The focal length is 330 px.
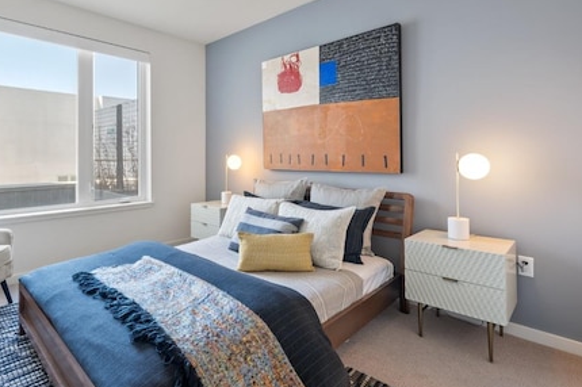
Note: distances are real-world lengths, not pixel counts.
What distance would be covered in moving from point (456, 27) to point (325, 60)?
1044mm

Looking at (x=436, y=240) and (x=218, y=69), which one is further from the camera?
(x=218, y=69)

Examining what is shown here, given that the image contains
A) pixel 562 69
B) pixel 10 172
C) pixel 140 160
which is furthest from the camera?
pixel 140 160

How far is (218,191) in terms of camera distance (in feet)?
14.2

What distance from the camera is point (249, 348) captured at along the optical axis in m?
1.37

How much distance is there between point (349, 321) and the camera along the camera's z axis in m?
2.25

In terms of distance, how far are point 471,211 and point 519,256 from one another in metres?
0.37

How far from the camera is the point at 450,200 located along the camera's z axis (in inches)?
106

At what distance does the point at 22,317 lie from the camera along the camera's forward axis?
1.97 metres

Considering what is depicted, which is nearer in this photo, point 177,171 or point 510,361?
point 510,361

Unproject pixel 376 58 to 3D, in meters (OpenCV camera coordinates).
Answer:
(0.68, -1.13, 2.80)

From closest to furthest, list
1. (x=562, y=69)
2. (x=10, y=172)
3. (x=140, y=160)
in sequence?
1. (x=562, y=69)
2. (x=10, y=172)
3. (x=140, y=160)

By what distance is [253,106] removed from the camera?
12.4 feet

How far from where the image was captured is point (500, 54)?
2.40 m

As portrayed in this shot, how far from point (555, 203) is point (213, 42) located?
3.82m

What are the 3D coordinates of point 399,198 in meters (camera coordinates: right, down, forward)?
(0.83, 0.02, 2.82)

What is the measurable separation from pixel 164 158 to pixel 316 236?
245cm

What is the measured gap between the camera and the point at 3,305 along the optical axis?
7.97 feet

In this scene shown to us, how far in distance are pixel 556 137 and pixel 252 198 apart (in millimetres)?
2132

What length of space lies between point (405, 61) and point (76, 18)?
3.19 m

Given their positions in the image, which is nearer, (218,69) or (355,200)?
(355,200)

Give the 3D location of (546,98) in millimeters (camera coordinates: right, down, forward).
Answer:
(1557, -617, 2298)

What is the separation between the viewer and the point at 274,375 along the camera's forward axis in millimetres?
1382
